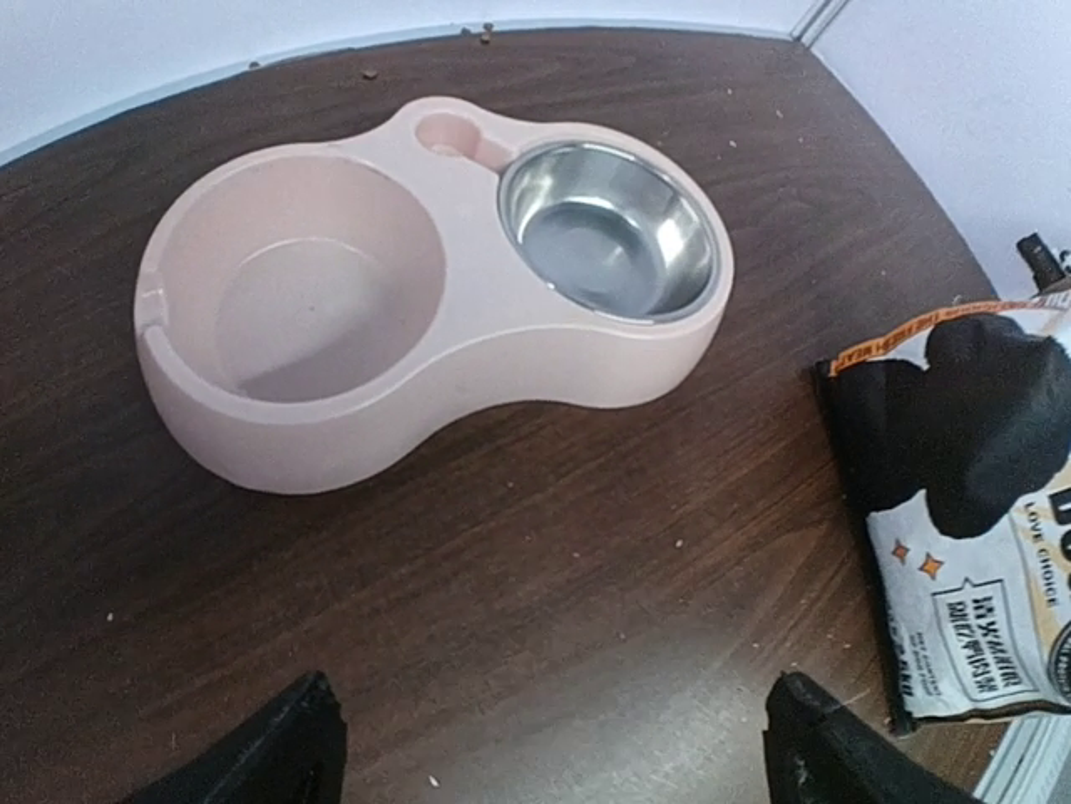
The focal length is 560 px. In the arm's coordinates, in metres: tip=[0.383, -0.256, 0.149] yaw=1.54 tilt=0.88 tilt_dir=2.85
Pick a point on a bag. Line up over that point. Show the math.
Bag: pixel (971, 503)
Spot straight below the gripper: (453, 675)
Gap right in the picture: about 0.229 m
Gap up in the picture: about 0.065 m
Picture right, in the arm's axes = (cos(yaw), sin(yaw)) = (cos(1.54), sin(1.54)) = (0.031, 1.000)
Picture up, in the arm's axes = (-sin(yaw), cos(yaw)) = (-1.000, 0.031)
Move = gap right * picture right + gap up * picture up = 0.229 * (0.031, 1.000) + 0.065 * (-1.000, 0.031) = (-0.058, 0.231) m
Goal = tip + move = (0.383, -0.256) + (-0.058, 0.231) = (0.325, -0.025) m
Length of the move = sqrt((-0.058)^2 + 0.231^2) = 0.238 m
Lined up to begin with (within 0.02 m)? 0.238 >= 0.02, so no
